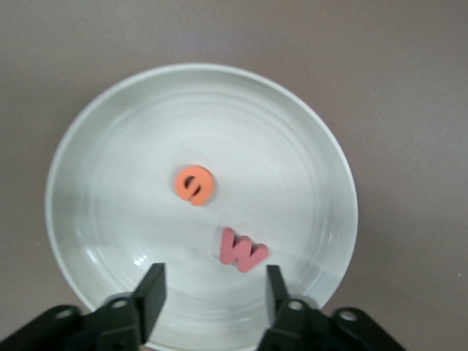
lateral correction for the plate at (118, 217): Left
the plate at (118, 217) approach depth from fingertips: 4.1 cm
